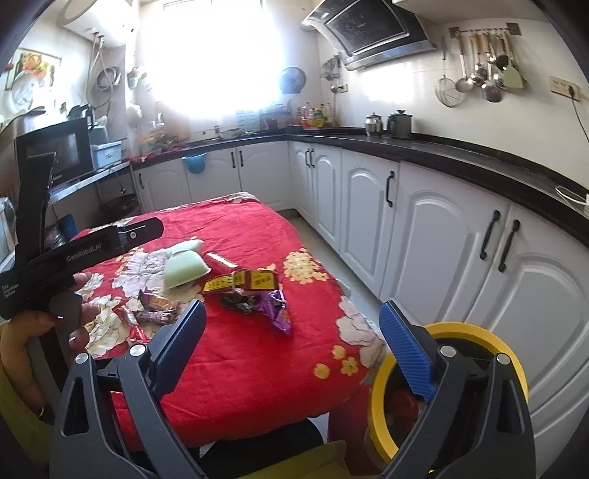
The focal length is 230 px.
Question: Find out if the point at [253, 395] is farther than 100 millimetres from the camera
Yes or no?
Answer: yes

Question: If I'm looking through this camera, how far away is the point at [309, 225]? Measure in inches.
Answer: Approximately 70.6 inches.

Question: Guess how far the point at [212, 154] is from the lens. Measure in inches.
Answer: 60.8 inches from the camera.

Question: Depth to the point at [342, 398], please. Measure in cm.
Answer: The camera is 23.1 centimetres from the point at [342, 398].

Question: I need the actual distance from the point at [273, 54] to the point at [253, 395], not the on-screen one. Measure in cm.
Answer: It comes to 257.9 centimetres.

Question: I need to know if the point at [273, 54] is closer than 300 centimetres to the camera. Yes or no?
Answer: yes

